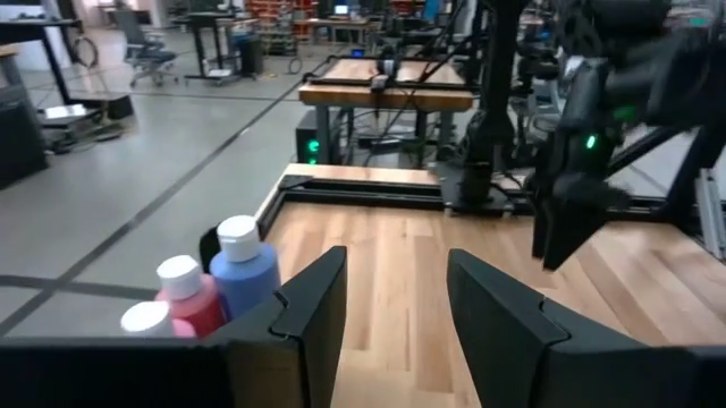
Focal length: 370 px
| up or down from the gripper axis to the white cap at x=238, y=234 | down |
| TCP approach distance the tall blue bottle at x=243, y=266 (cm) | 14.0 |
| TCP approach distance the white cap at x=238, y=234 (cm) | 14.1 |
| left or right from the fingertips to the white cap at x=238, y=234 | left |
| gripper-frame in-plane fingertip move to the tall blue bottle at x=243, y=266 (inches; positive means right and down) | -3.9, 3.0 |
